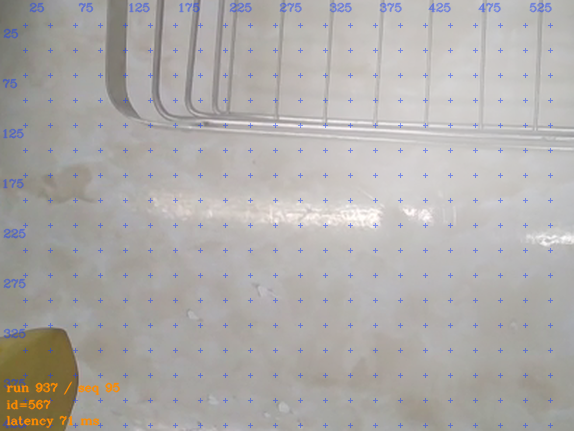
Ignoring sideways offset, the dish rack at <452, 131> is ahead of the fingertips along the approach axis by 9 in.
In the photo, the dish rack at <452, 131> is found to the right of the gripper.
